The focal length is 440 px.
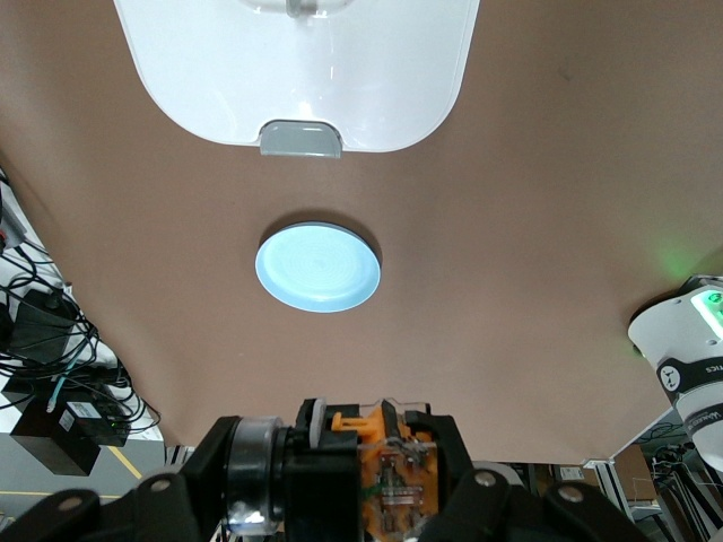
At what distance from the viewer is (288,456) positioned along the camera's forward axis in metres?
0.132

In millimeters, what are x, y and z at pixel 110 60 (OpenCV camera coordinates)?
(-269, -225, 458)

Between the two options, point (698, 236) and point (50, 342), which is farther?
point (50, 342)

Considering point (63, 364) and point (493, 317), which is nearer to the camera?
point (493, 317)

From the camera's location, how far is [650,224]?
0.604 metres

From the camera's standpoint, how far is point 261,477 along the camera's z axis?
127 mm

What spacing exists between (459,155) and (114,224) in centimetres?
48.9

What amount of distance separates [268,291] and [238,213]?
145 millimetres

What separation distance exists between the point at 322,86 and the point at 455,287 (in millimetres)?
456

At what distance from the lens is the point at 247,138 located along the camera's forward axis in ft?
1.164

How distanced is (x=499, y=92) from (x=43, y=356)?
95.2cm

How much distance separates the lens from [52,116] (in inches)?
19.91

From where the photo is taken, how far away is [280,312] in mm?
766

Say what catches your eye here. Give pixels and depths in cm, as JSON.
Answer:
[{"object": "orange end block", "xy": [390, 463], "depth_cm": 12.8}]

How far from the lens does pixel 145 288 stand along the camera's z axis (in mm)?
728

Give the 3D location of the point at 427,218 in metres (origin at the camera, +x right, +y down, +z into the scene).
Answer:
(0.088, -0.075, 0.606)

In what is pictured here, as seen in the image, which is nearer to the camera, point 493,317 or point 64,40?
point 64,40

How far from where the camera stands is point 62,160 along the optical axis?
1.802ft
